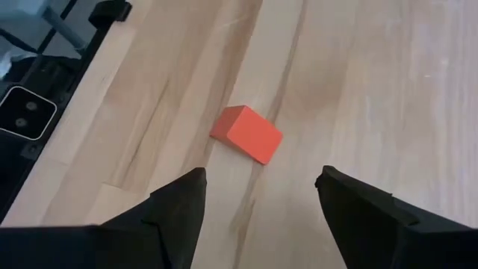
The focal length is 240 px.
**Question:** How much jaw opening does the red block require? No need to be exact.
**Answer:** 0.03 m.

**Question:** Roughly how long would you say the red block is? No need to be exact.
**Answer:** 0.06 m.

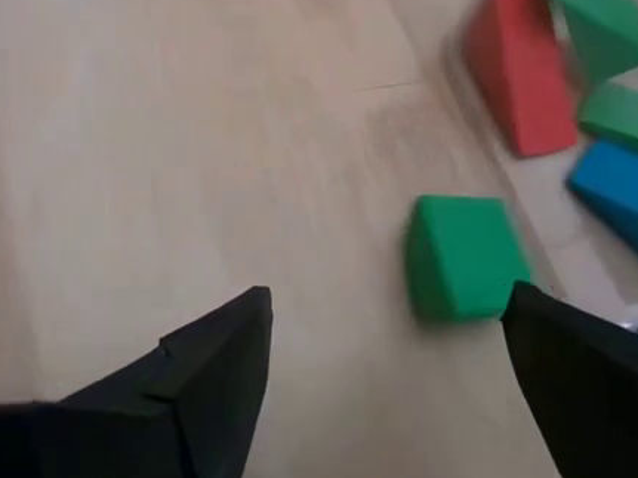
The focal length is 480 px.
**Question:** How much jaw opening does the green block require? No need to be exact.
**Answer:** 0.04 m.

